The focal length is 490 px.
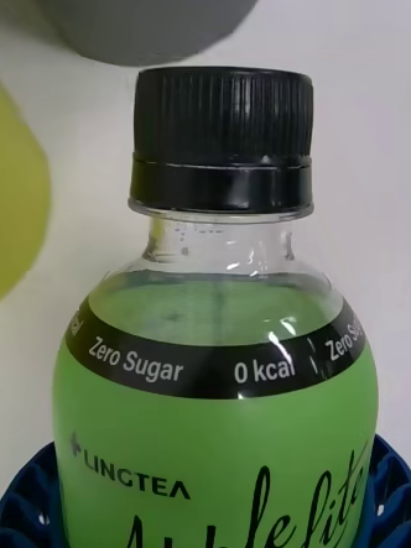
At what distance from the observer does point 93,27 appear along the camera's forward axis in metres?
0.26

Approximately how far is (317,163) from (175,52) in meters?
0.10

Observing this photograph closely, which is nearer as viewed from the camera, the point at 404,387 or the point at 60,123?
the point at 404,387

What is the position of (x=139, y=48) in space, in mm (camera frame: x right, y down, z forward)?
(-37, -127, 273)

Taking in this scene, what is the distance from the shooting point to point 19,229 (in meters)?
0.26

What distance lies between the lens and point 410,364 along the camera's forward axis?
241 millimetres

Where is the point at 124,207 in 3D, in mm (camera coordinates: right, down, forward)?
(-45, -37, 273)

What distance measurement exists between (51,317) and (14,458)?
0.241 ft

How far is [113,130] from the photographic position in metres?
0.28

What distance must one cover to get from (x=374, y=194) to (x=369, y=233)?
0.02m

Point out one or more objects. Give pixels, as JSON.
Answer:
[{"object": "small PET bottle", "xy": [219, 419]}]

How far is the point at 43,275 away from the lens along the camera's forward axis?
0.27 metres

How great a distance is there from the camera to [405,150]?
262 mm

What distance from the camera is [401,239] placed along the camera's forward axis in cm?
25.3

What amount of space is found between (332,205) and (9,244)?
6.75 inches

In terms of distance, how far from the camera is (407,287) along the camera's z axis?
24.9 cm

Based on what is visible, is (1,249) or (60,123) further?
(60,123)
